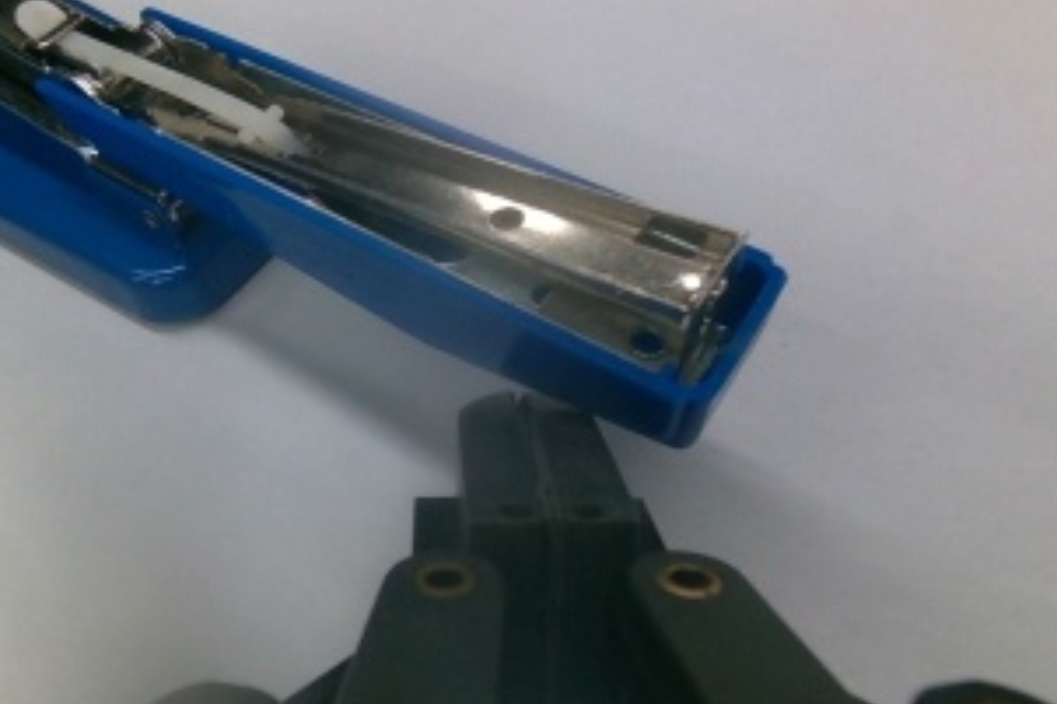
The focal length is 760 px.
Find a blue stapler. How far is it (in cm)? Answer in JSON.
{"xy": [138, 148], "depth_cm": 11.6}
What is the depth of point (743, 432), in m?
0.118
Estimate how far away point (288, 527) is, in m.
0.113
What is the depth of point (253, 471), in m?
0.118
